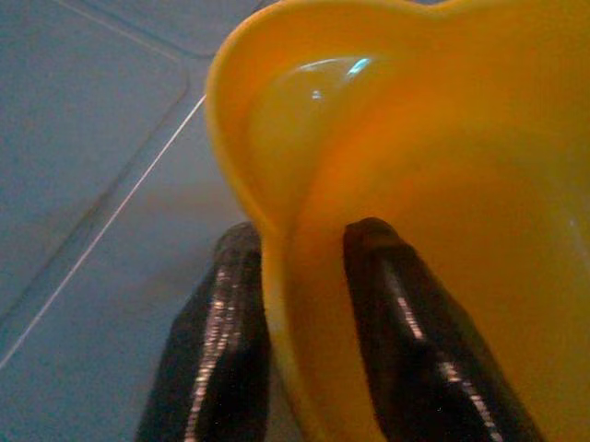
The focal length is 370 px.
Judging by eye, the point at column 192, row 247 is seventy-nine millimetres from the camera.
Looking through the camera, the point at column 145, row 158 is about ninety-one millimetres away.
The distance from the camera to the point at column 336, row 234 exceeds that to the point at column 201, row 333 by twenty-nine millimetres.
From where the picture was taken, the point at column 158, row 218 is about eighty-four millimetres away.
